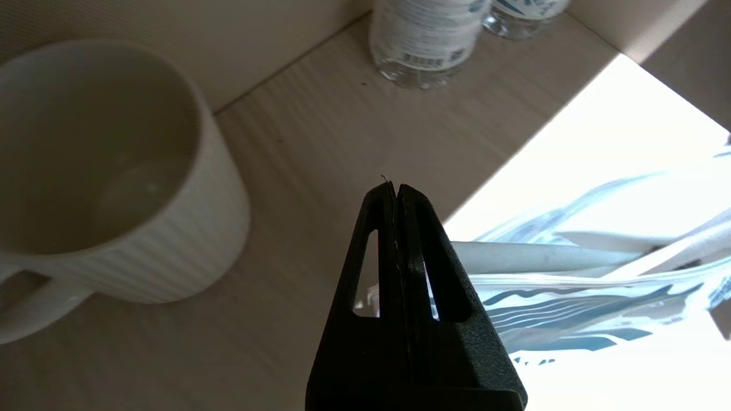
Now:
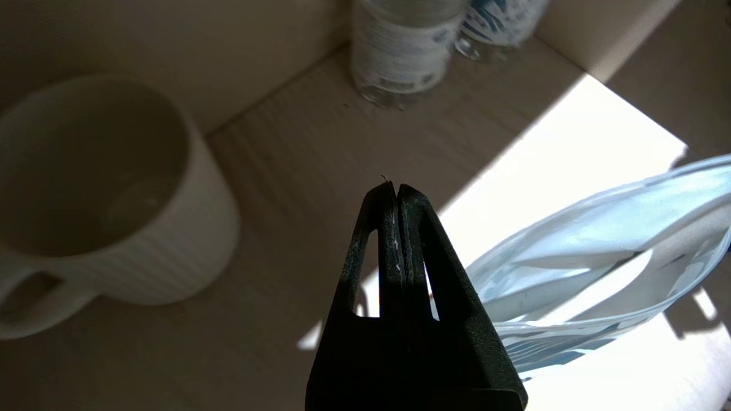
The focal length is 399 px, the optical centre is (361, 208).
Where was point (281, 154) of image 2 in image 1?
[294, 136]
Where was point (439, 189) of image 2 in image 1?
[464, 177]
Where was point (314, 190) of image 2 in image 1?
[331, 176]
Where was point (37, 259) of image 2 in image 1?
[20, 257]
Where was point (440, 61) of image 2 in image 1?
[472, 35]
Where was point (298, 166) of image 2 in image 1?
[313, 149]
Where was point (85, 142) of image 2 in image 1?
[76, 119]
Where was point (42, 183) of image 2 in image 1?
[26, 166]
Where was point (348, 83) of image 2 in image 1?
[366, 59]
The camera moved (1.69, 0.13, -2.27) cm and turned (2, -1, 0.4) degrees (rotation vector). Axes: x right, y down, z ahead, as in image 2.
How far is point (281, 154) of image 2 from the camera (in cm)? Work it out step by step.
In image 1: (294, 136)
Lens distortion: small
With the camera's turn undone = (294, 136) rotated by (-2, 1, -0.4) degrees = (301, 151)
Parallax in x = 301 − 281 = 20 px
Pixels from centre = 301 − 361 = -60 px
Depth = (focal length × move right − pixels from centre × move ahead) / parallax = (399 × 1.69 − (-60) × (-2.27)) / 20 = (674.31 − 136.2) / 20 = 538.11 / 20 = 26.9 cm
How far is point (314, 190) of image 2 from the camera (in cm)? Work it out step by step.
In image 1: (331, 176)
Lens distortion: small
With the camera's turn undone = (331, 176) rotated by (-2, 1, -0.4) degrees = (338, 190)
Parallax in x = 338 − 314 = 24 px
Pixels from centre = 338 − 361 = -23 px
Depth = (focal length × move right − pixels from centre × move ahead) / parallax = (399 × 1.69 − (-23) × (-2.27)) / 24 = (674.31 − 52.21) / 24 = 622.1 / 24 = 25.9 cm
